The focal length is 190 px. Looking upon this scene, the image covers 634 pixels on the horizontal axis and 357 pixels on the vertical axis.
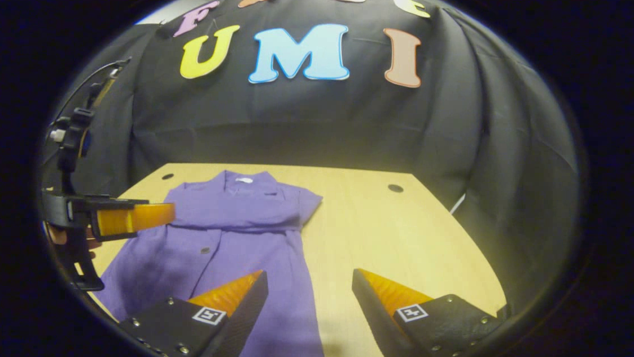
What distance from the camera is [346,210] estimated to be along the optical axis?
42.9cm

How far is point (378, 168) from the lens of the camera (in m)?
0.69

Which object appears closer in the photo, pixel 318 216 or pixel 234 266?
pixel 234 266

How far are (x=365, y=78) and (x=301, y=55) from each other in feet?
0.78

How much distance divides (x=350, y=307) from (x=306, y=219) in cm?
22.0

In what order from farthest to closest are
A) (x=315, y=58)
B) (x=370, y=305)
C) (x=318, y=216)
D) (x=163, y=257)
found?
(x=315, y=58)
(x=318, y=216)
(x=163, y=257)
(x=370, y=305)

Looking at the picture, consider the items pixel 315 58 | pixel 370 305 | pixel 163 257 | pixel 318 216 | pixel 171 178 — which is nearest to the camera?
pixel 370 305

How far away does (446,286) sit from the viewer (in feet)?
0.67

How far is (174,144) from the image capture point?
25.43 inches

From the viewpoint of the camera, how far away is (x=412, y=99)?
551 millimetres

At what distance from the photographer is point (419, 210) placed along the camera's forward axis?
0.43 metres

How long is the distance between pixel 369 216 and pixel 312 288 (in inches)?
9.44

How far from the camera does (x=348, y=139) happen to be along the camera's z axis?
25.15 inches

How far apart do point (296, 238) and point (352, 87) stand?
0.55 metres

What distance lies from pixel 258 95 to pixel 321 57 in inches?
10.53

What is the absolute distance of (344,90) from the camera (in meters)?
0.55

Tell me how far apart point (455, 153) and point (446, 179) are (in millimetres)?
129

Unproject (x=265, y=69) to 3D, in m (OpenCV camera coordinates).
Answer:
(-0.179, -0.448, 0.525)

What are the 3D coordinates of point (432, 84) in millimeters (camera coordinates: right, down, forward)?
(449, -425, 509)

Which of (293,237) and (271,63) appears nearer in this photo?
(293,237)

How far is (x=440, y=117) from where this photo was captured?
21.79 inches

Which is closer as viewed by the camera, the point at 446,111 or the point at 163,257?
the point at 163,257

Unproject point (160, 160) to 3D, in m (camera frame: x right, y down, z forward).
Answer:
(-0.800, -0.125, 0.674)
